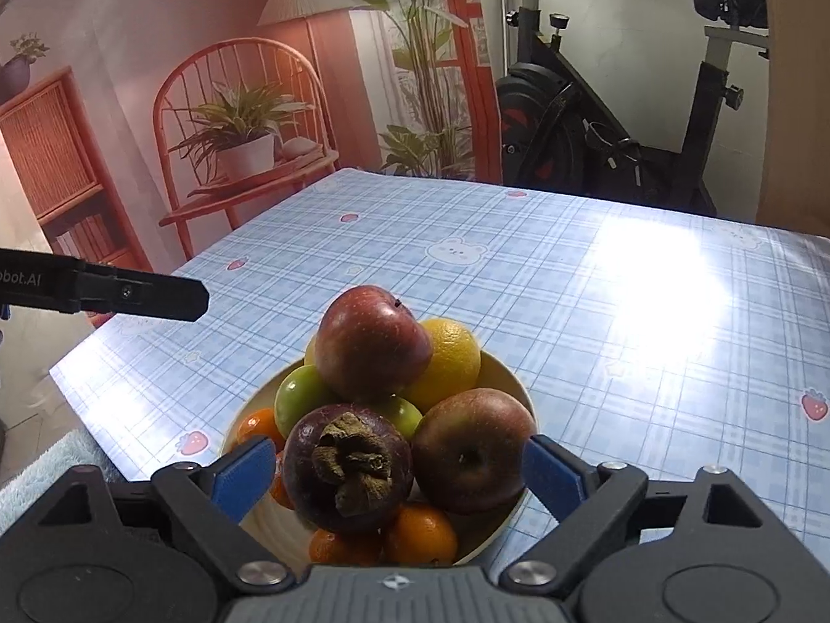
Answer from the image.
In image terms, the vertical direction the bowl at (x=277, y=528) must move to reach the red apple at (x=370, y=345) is up.
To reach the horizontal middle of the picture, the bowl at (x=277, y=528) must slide right.
